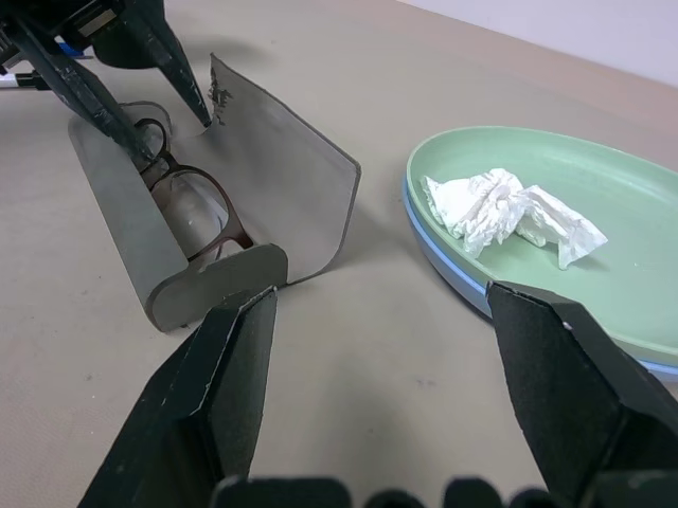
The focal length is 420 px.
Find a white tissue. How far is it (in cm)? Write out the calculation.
Pixel: (481, 209)
Opposite edges: (429, 204), (596, 228)
Apparent span = sqrt((596 - 429)^2 + (228 - 204)^2) = 169 px
Actual span: about 7.4 cm
Distance from the camera = focal length * actual span / apparent span = 420 * 7.4 / 169 = 18.4 cm
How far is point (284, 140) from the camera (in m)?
0.21
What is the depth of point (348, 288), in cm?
18.9
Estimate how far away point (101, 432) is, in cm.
13.0
